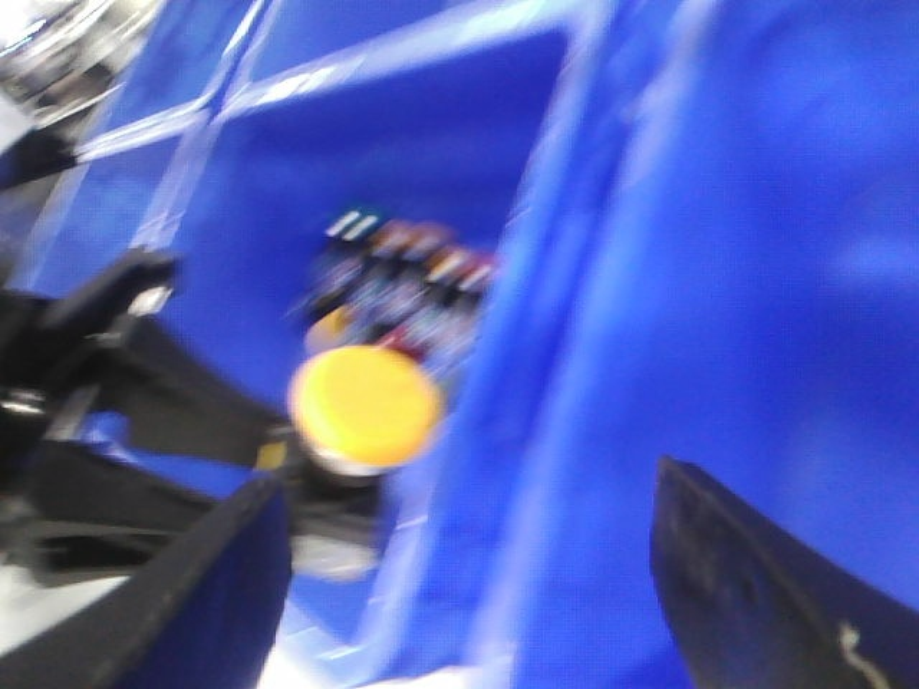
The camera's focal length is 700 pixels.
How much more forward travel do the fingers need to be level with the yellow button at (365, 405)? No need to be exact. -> 0.06 meters
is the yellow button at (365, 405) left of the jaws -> yep
